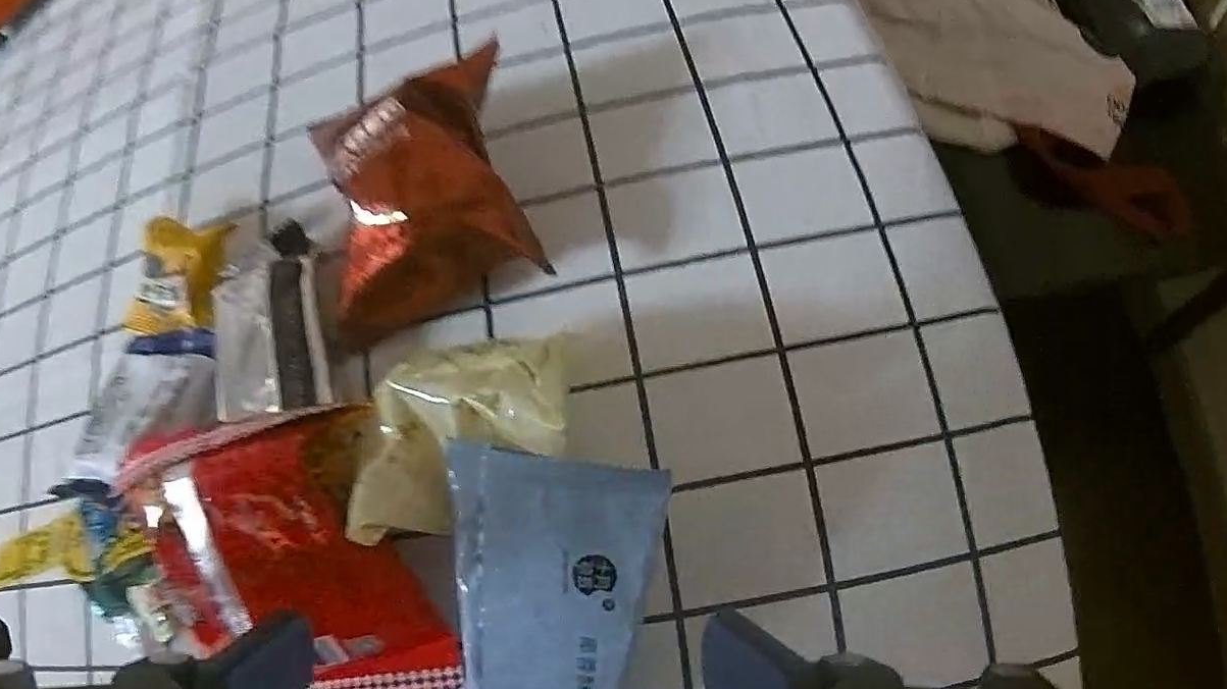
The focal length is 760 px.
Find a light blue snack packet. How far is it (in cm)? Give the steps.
Position in the image: (552, 540)
Opposite edges: (459, 586), (643, 594)
Apparent span = √((643 − 459)² + (594 − 586)²) = 184 px
Physical span ≈ 5.1 cm
Depth = focal length × physical span ÷ apparent span = 760 × 5.1 ÷ 184 = 21.1 cm
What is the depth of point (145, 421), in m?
0.262
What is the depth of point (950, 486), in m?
0.206
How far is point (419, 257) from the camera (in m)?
0.246
